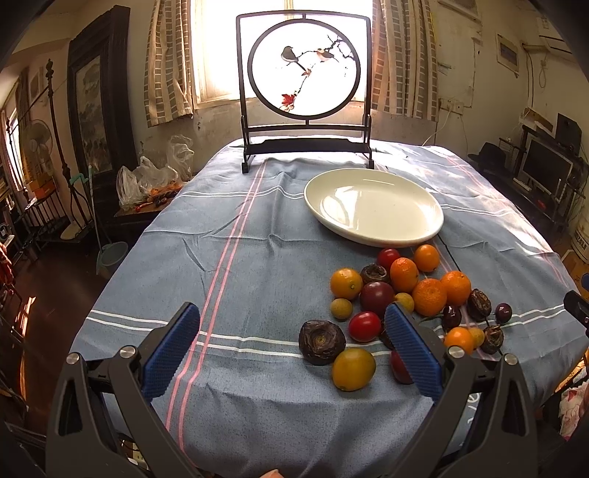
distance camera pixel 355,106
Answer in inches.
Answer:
Roughly 43.6 in.
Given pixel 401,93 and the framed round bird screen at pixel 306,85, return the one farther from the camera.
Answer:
Pixel 401,93.
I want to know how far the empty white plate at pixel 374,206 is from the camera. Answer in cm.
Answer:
Roughly 40.6 cm.
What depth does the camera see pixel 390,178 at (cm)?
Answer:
Roughly 45.5 cm.
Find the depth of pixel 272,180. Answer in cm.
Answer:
Roughly 49.8 cm.
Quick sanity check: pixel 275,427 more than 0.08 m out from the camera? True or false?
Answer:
True.
